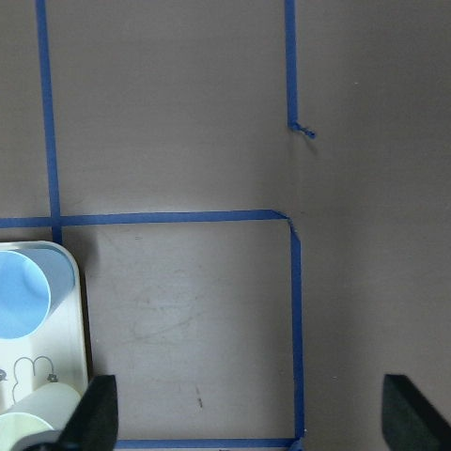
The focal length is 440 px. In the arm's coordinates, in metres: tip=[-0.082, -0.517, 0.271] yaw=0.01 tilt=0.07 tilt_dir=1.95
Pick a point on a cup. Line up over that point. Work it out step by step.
Cup: at (12, 288)
Where the gripper would land: (242, 272)
Error right in the image ~ -0.225 m
Error up in the image ~ -0.011 m
Image right, in the arm's axes = (cos(yaw), sin(yaw)) = (cos(0.01), sin(0.01)) = (1.000, 0.010)
Image up, in the arm's axes = (-sin(yaw), cos(yaw)) = (-0.010, 1.000)
Move = error right * image right + error up * image up = -0.225 * (1.000, 0.010) + (-0.011) * (-0.010, 1.000) = (-0.225, -0.013) m
Target = tip + move = (-0.082, -0.517) + (-0.225, -0.013) = (-0.307, -0.530) m
Length of the move = sqrt((-0.225)**2 + (-0.013)**2) = 0.225 m
Lined up before moving (within 0.02 m)? 0.225 >= 0.02, so no
